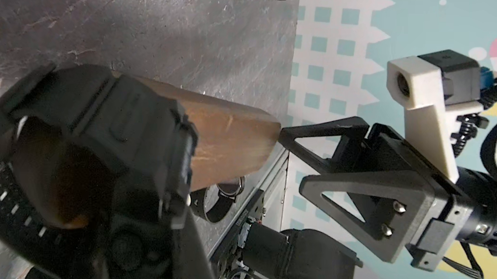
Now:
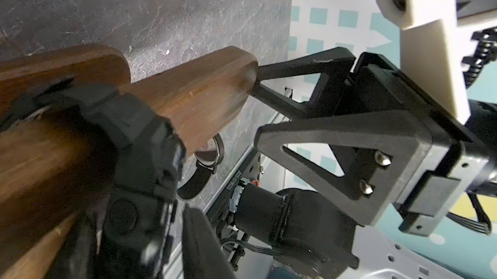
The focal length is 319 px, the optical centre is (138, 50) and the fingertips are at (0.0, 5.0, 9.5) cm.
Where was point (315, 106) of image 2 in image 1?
[338, 162]
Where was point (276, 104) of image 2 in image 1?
[307, 158]
